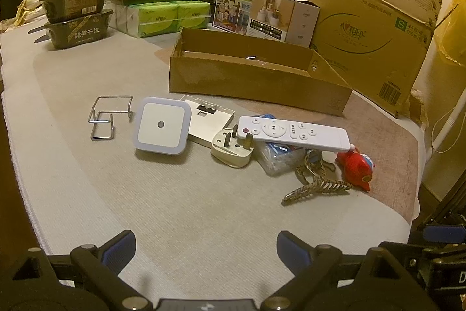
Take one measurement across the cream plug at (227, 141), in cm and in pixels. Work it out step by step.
True size ≈ 5.2 cm
Edge pixels: (215, 134), (250, 156)
Size in the image = √((250 − 215)² + (156 − 134)²) = 41 px
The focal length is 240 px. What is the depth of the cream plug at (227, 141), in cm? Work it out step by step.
Distance = focal length × true size / size in the image = 240 × 5.2 / 41 = 30.4 cm
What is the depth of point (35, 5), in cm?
73.1
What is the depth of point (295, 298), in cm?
6.1
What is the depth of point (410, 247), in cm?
13.2
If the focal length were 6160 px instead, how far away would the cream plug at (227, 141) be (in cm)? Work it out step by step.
Distance = focal length × true size / size in the image = 6160 × 5.2 / 41 = 781.3 cm
